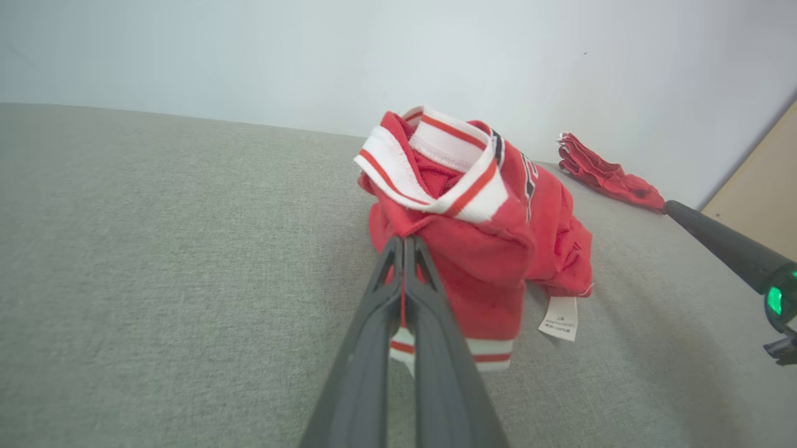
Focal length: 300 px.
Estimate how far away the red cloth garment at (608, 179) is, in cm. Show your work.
Actual span ~ 5.1 cm
Edges: (600, 192), (618, 164)
Span in pixels = sqrt((618 - 600)**2 + (192 - 164)**2) = 33 px
Depth = focal length * actual span / span in pixels = 300 * 5.1 / 33 = 46.4 cm
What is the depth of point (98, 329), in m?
0.15
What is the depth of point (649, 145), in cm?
85.6
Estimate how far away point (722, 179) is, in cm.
107.7
